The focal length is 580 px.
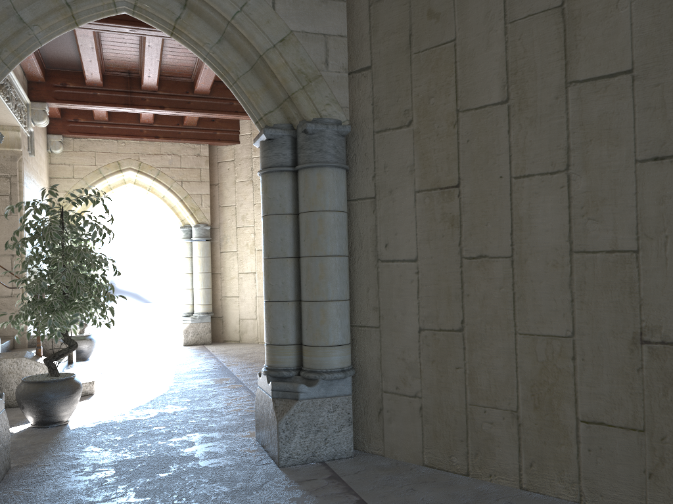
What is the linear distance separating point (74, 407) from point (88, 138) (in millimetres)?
5182

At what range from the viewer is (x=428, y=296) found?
283 centimetres

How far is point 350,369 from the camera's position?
3073 millimetres

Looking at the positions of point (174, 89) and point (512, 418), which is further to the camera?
point (174, 89)

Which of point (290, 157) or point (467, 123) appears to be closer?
point (467, 123)

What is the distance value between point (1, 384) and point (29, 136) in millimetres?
3038

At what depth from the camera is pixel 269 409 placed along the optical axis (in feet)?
10.1

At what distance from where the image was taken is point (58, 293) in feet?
12.4

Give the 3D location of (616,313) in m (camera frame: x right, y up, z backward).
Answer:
(1.09, -0.13, -2.25)

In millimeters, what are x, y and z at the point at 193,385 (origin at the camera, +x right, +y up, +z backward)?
(-1286, -959, -5237)

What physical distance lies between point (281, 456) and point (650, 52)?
2370 millimetres

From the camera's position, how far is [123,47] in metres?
5.91

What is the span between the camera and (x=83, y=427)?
12.5 feet

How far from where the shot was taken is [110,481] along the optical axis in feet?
9.09

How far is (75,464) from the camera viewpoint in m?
3.05

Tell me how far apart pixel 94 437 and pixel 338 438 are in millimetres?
1600

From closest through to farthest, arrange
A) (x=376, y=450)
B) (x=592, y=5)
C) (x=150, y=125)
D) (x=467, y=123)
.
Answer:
(x=592, y=5) → (x=467, y=123) → (x=376, y=450) → (x=150, y=125)

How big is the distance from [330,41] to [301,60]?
0.65 ft

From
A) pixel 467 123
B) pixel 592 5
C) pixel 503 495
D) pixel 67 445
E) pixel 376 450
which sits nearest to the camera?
pixel 592 5

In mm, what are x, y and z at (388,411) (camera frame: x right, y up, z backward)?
(270, -684, -3011)

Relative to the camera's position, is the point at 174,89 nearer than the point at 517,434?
No

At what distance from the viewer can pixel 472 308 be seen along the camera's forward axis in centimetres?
267

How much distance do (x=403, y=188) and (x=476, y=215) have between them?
0.44 m
